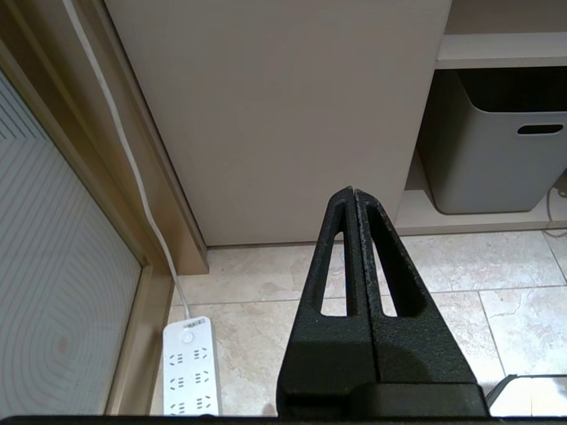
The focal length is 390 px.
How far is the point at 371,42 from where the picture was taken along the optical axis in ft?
1.574

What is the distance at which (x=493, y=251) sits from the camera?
0.815 m

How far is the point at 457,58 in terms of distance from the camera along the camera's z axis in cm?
52.1

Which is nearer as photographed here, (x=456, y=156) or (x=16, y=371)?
(x=16, y=371)

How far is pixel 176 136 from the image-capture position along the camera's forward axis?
59.5 cm

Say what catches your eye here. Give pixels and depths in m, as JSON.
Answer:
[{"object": "floor tiles", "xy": [473, 294], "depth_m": 0.760}]

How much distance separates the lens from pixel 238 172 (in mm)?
664

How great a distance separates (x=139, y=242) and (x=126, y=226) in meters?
0.050

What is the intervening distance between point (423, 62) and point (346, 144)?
17.0 cm

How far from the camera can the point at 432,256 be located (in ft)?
2.689

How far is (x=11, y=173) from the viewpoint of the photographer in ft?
1.354

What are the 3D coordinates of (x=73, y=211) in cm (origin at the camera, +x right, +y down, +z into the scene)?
(-26.5, -0.1, 51.0)

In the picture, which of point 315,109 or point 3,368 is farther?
point 315,109

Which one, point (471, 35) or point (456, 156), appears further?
point (456, 156)

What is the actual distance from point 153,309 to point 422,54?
610 millimetres

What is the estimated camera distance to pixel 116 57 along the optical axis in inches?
18.47

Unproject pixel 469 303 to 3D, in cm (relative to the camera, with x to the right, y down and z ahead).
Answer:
(37.9, 18.6, 74.9)

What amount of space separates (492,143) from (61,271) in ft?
2.265
